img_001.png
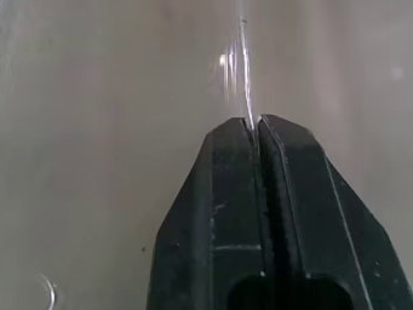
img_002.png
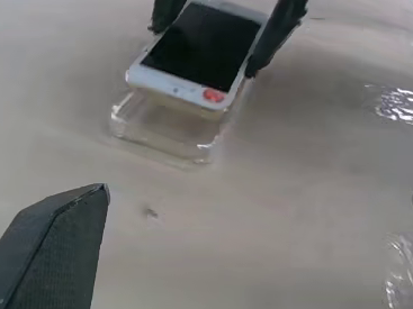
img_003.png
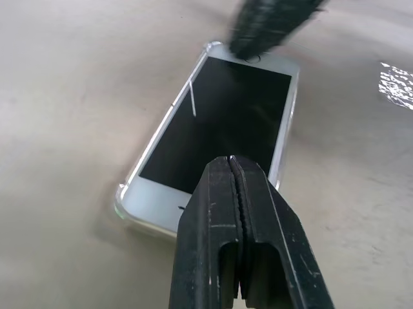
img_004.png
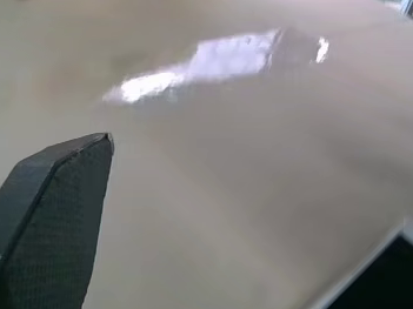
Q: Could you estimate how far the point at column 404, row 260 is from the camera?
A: I'd say 21.1 centimeters.
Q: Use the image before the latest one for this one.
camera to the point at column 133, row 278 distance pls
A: Depth: 8.8 centimeters.
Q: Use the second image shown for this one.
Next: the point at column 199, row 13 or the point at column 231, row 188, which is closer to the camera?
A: The point at column 231, row 188 is the nearer one.
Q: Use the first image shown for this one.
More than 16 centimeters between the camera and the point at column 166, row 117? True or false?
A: false
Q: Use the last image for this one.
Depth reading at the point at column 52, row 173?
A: It's roughly 7.4 centimeters from the lens.
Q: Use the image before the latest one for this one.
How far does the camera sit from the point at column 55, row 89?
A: 13.0 centimeters, roughly.
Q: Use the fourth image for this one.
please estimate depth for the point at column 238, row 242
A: The point at column 238, row 242 sits about 19.8 centimeters away.
